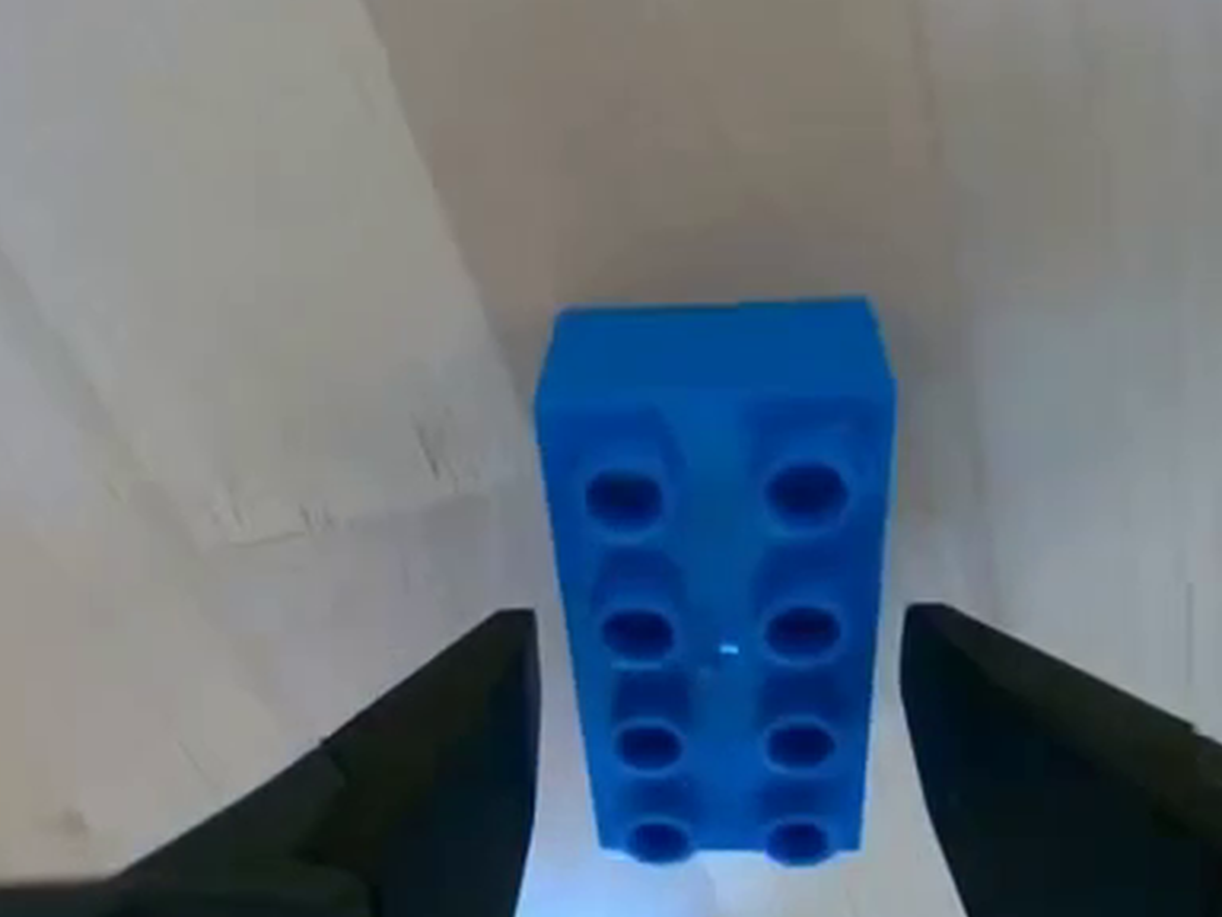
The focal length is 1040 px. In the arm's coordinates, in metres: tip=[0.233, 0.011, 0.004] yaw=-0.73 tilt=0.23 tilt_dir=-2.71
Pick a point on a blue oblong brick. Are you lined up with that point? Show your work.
Blue oblong brick: pixel (714, 628)
Spot straight below the gripper: (726, 671)
Error right in the image ≈ -0.001 m
Error up in the image ≈ 0.007 m
Image right, in the arm's axes = (cos(yaw), sin(yaw)) = (cos(-0.73), sin(-0.73)) = (0.745, -0.667)
Image up, in the arm's axes = (-sin(yaw), cos(yaw)) = (0.667, 0.745)
Move = error right × image right + error up × image up = -0.001 × (0.745, -0.667) + 0.007 × (0.667, 0.745) = (0.004, 0.006) m
Goal = tip + move = (0.233, 0.011) + (0.004, 0.006) = (0.237, 0.017) m
Length of the move = √(0.004² + 0.006²) = 0.007 m
Lined up (within 0.02 m)? 0.007 < 0.02, so yes
